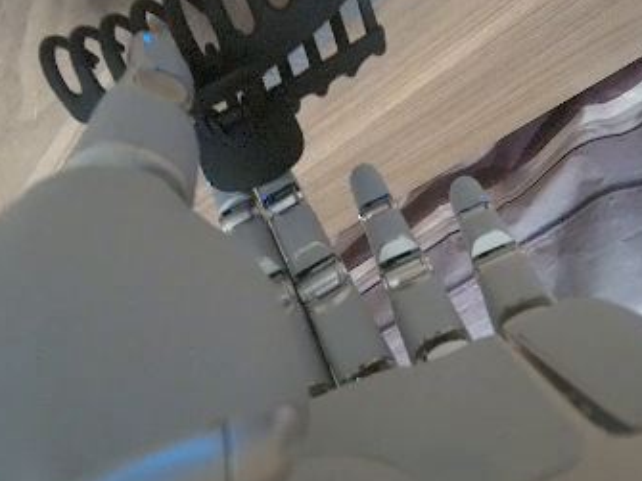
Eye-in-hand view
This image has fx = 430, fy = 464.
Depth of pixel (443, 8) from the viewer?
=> 9.6 in
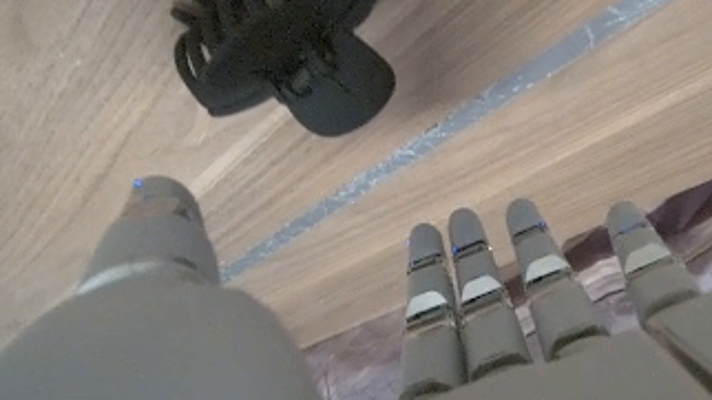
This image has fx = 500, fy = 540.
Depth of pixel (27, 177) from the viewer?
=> 11.2 in
